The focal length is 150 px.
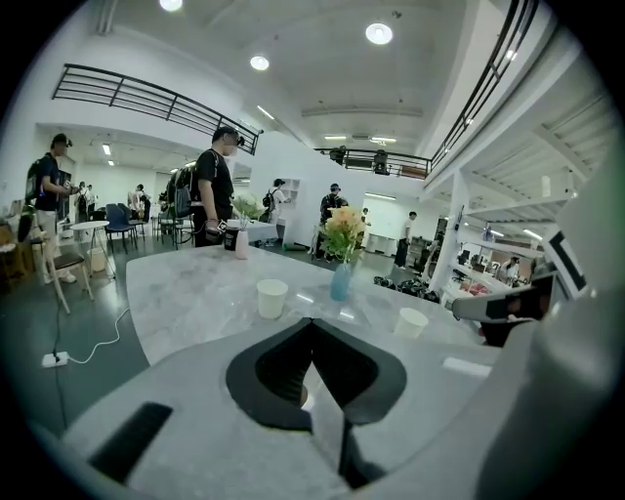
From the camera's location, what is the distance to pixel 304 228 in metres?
3.905

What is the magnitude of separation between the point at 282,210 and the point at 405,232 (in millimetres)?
3499

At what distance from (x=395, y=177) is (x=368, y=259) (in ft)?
9.378

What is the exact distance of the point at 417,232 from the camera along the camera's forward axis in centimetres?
452.7

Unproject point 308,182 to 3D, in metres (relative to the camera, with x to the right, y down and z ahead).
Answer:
(-0.120, -1.714, 3.779)

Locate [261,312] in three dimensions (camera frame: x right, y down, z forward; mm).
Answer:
(-119, 154, 317)

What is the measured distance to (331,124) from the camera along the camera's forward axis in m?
5.267

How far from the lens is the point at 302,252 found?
369.2 cm

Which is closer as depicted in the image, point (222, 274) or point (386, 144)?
point (222, 274)

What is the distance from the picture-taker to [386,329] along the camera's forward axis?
0.334 metres

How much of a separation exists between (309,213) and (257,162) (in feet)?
7.987

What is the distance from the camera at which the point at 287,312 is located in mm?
355

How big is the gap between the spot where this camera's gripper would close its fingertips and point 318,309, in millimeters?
308

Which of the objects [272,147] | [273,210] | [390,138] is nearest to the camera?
[273,210]

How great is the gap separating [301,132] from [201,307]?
23.676ft

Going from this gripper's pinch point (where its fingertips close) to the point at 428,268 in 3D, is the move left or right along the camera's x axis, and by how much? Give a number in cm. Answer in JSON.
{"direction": "right", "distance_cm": 301.4}

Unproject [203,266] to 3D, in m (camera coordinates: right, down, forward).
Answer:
(-0.411, 0.077, 0.482)

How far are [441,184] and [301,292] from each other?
4.085 metres

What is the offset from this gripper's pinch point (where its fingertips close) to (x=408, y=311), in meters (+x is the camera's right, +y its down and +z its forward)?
(0.226, 0.106, 0.196)

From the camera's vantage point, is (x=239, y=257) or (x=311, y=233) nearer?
(x=239, y=257)

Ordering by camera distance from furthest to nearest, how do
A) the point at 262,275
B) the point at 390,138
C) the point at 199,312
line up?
the point at 390,138 → the point at 262,275 → the point at 199,312

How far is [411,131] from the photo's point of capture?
4112mm

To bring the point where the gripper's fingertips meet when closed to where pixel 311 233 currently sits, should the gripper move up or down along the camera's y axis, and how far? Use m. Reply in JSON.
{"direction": "up", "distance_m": 0.370}

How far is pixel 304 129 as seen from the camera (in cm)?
554.4

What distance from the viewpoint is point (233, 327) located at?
0.263 metres

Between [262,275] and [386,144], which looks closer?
[262,275]

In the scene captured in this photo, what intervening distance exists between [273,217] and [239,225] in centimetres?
305.1
